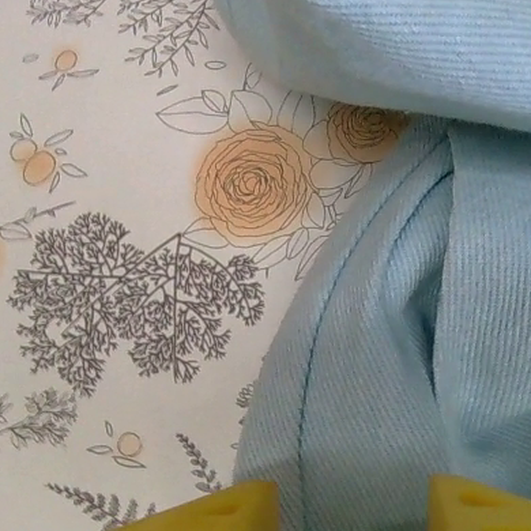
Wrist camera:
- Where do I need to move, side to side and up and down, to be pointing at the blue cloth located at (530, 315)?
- Right: 0.036 m; up: 0.025 m.
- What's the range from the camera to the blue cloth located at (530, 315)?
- 0.105 m.
